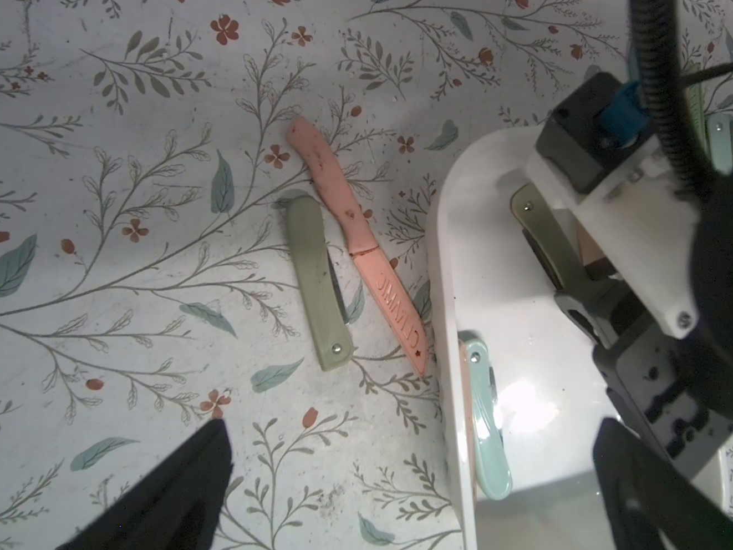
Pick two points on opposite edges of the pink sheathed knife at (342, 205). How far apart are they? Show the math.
True size: about 16.4 cm
Edge pixels: (295, 119), (426, 359)
Apparent size = sqrt((426 - 295)^2 + (359 - 119)^2) = 273 px
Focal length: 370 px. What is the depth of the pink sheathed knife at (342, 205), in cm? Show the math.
Distance from the camera = focal length * true size / apparent size = 370 * 16.4 / 273 = 22.2 cm
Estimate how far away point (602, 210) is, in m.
0.14
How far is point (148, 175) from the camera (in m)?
0.22
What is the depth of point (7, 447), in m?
0.19
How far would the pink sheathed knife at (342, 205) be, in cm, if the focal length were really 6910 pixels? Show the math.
Distance from the camera = focal length * true size / apparent size = 6910 * 16.4 / 273 = 415.1 cm
